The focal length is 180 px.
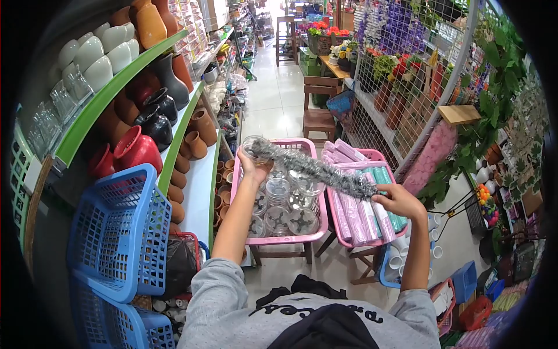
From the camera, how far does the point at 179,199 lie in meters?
0.85

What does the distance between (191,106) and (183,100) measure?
56 mm

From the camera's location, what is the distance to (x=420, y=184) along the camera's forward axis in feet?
2.39

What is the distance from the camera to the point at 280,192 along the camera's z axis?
652 millimetres

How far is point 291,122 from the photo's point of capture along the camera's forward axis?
216.6 cm

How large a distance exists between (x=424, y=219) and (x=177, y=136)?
0.80 m

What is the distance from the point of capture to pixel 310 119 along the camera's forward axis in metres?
1.69

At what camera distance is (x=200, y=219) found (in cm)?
81.1

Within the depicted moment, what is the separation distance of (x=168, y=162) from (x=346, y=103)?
1.38 metres

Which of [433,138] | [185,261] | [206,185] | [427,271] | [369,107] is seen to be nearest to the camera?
[427,271]

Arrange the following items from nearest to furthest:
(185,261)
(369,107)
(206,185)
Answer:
(185,261)
(206,185)
(369,107)

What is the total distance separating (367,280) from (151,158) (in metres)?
1.36

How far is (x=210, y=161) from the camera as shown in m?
1.03

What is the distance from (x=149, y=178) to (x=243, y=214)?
0.23 m

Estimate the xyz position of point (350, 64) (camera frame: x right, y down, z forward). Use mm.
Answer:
(648, -1043, 1394)

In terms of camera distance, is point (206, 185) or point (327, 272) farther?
point (327, 272)

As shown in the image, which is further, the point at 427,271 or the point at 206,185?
the point at 206,185

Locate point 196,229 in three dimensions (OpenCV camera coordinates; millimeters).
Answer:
(-428, 282, 774)

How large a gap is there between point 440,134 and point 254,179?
31.04 inches

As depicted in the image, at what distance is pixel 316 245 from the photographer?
126.6 cm

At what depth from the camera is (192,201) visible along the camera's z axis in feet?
2.89

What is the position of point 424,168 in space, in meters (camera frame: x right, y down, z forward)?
(0.680, -0.019, 0.658)
